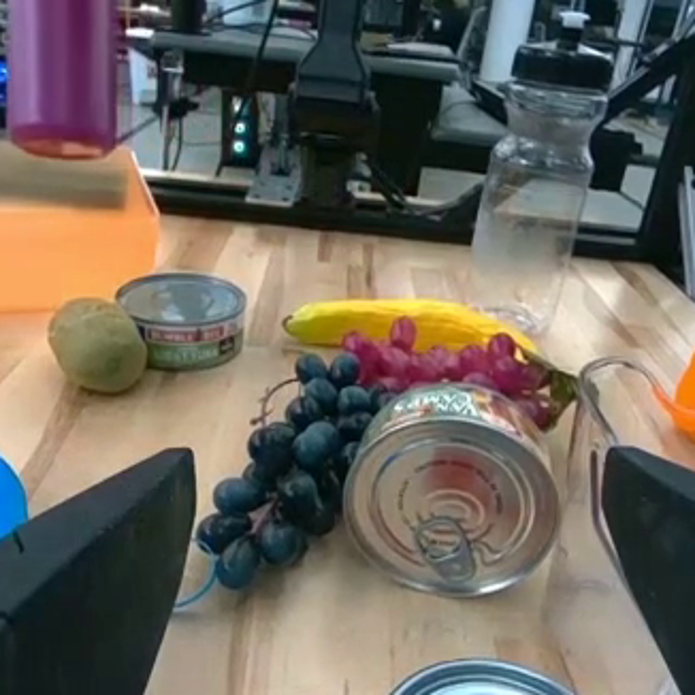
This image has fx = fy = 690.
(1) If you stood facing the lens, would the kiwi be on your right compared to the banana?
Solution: yes
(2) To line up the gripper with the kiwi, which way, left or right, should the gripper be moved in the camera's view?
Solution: left
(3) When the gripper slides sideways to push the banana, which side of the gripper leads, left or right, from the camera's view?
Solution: right
